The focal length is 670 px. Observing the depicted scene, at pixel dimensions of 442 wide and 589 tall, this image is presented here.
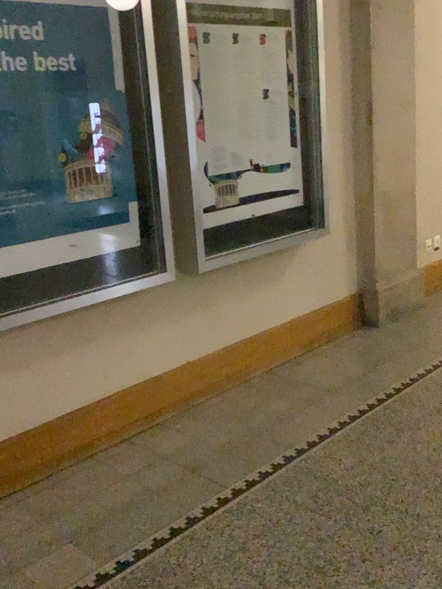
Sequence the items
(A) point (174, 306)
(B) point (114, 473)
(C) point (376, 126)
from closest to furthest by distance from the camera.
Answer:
(B) point (114, 473) → (A) point (174, 306) → (C) point (376, 126)

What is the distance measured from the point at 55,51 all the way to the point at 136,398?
1.64 meters

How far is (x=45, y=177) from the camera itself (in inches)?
107

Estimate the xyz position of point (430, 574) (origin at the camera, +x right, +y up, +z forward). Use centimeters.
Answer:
(66, -88, 216)

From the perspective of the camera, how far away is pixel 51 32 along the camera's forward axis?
263 cm

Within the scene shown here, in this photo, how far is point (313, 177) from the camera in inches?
154

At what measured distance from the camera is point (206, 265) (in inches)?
132

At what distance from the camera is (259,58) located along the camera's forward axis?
3.50 m

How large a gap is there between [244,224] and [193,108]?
0.70m

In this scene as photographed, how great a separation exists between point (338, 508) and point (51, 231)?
1.57 meters

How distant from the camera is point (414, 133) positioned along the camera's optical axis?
4646 millimetres

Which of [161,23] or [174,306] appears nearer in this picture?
[161,23]

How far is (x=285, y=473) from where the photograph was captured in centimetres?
279

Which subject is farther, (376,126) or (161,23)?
(376,126)

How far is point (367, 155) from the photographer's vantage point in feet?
14.0

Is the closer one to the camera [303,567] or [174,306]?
[303,567]

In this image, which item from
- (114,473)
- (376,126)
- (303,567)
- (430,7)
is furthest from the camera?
(430,7)

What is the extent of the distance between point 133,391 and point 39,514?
79cm

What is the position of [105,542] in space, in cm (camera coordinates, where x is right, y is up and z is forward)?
(-41, -88, 243)

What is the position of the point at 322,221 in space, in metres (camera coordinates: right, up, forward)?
(0.62, 0.45, 4.04)

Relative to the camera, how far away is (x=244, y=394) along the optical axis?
11.8ft

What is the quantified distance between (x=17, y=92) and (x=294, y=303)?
7.03 ft

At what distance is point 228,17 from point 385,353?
212cm
